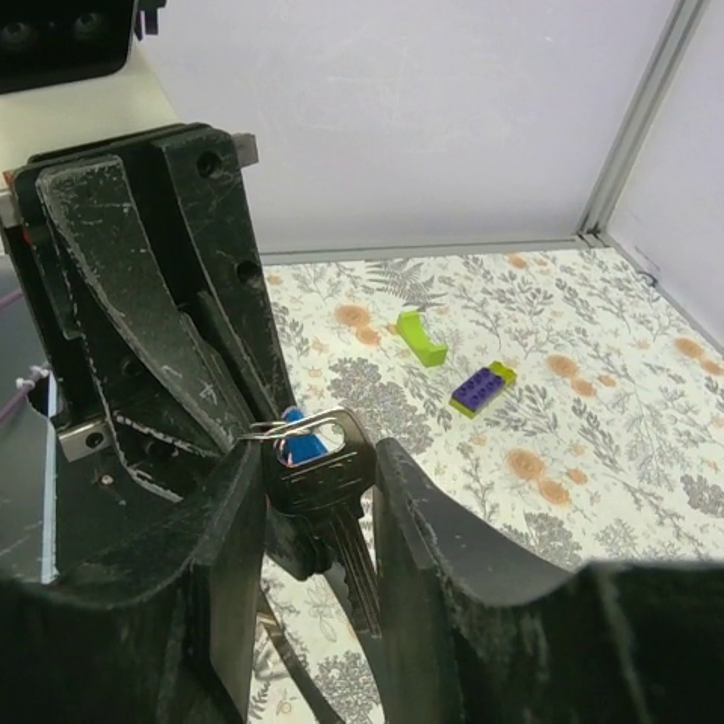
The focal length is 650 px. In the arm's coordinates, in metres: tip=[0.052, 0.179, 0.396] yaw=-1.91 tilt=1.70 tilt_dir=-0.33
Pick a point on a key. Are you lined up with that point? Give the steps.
Key: pixel (319, 486)
Spot straight below the gripper: (316, 471)
Offset right in the picture ≈ 0.001 m
Offset up in the picture ≈ -0.002 m
Picture right, in the arm's axes = (cos(yaw), sin(yaw)) = (cos(-1.91), sin(-1.91)) = (-0.333, -0.943)
Picture up, in the arm's axes = (-sin(yaw), cos(yaw)) = (0.943, -0.333)
Move = offset right × picture right + offset up × picture up = 0.001 × (-0.333, -0.943) + (-0.002) × (0.943, -0.333) = (-0.002, 0.000) m
New position = tip + move = (0.052, 0.179) + (-0.002, 0.000) = (0.050, 0.179) m
Length of the move = √((-0.002)² + 0.000²) = 0.002 m
Lined up (within 0.02 m)? 0.002 < 0.02, so yes
